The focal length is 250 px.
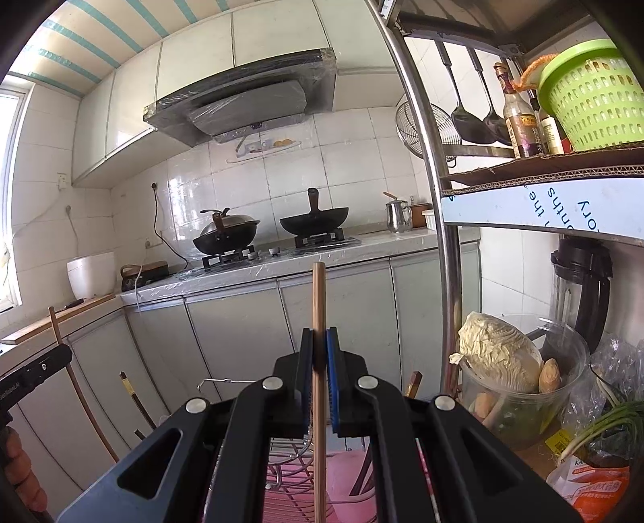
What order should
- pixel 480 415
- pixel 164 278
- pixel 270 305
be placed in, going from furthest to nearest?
pixel 164 278 > pixel 270 305 > pixel 480 415

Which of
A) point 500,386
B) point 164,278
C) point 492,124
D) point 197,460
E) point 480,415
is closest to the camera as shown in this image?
point 197,460

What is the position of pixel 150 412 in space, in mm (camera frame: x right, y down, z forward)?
(-837, 684, 860)

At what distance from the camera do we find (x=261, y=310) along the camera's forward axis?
0.881 metres

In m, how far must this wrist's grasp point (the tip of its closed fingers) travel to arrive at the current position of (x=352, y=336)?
0.804

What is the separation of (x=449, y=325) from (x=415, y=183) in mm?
1174

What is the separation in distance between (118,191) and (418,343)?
2140mm

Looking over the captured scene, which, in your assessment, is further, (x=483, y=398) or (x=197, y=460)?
(x=483, y=398)

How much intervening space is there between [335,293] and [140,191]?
1527mm

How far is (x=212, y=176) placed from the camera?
1.325m

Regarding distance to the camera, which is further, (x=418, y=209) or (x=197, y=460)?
(x=418, y=209)

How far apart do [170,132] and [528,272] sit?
168.6 centimetres

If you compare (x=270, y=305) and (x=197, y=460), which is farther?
(x=270, y=305)

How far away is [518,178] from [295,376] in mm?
248

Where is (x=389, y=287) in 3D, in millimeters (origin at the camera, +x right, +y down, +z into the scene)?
(244, 49, 860)

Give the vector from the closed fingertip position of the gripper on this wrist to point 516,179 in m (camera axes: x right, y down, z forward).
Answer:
(0.186, -0.126, 0.040)

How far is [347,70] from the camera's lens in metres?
0.830

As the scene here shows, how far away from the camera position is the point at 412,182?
132.4cm

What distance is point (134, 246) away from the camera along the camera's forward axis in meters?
1.389

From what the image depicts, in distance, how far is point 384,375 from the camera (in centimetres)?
93.9

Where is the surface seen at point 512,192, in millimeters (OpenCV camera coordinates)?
(190, -80, 183)

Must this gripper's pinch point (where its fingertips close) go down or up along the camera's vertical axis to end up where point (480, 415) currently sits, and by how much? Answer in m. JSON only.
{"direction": "down", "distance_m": 0.214}

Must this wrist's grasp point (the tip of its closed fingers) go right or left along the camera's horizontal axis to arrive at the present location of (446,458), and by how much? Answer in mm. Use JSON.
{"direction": "right", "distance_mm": 30}

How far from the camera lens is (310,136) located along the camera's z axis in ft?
4.212

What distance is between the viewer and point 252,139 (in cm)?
128.3

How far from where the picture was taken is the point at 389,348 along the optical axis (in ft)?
2.989

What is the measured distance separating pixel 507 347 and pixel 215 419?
39.0 cm
